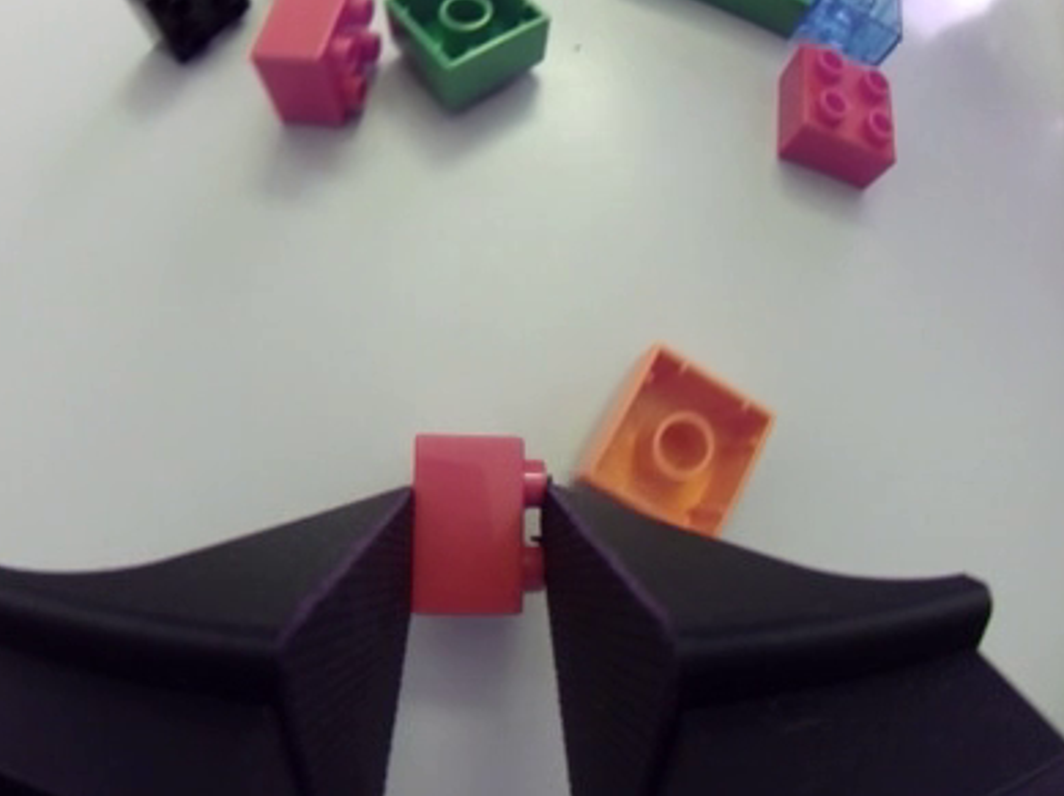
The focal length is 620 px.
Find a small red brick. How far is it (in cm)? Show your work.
Position in the image: (469, 507)
Edge pixels: (474, 614), (480, 436)
Size in pixels = sqrt((480 - 474)^2 + (614 - 436)^2) = 178 px
Real size ≈ 3.6 cm
Depth = focal length * real size / size in pixels = 620 * 3.6 / 178 = 12.5 cm
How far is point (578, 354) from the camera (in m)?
0.14
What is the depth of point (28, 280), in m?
0.15
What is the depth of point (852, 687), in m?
0.04
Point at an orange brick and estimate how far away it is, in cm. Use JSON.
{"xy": [674, 441], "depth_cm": 12.4}
